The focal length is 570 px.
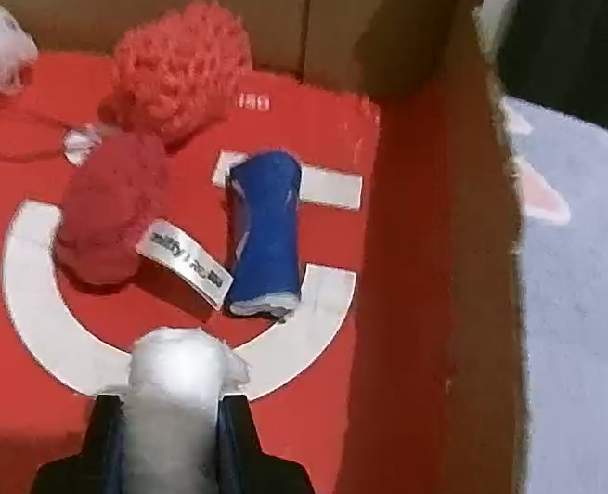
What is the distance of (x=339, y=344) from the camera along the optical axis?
20.1 centimetres

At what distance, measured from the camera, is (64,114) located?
0.860 ft

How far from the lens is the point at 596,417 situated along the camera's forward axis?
198 mm

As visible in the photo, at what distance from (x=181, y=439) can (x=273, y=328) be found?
10.0 centimetres

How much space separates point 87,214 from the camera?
7.35 inches

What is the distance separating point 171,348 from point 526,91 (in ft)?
3.792

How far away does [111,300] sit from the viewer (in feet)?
0.650

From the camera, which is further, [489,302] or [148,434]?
[489,302]

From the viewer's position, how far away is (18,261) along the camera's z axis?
20.1 cm

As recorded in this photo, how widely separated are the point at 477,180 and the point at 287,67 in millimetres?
147

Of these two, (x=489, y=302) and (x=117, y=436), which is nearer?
(x=117, y=436)

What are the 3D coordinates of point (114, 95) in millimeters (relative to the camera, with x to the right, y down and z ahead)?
(-78, -66, 229)

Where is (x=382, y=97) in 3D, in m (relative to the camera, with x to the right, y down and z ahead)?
(0.044, -0.078, 0.294)

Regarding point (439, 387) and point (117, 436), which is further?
point (439, 387)

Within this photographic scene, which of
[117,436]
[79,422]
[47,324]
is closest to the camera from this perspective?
[117,436]

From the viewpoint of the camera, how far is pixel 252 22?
0.276m

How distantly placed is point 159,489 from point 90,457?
1.8 centimetres

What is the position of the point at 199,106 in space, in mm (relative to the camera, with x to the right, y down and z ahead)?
(-42, -59, 231)

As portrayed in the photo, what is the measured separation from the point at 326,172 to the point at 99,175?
10.4cm

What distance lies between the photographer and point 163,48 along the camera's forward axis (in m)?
0.214

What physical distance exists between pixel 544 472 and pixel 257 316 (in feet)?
0.396

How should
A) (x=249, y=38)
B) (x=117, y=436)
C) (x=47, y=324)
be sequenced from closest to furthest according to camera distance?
(x=117, y=436) < (x=47, y=324) < (x=249, y=38)

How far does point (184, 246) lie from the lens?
0.608 ft
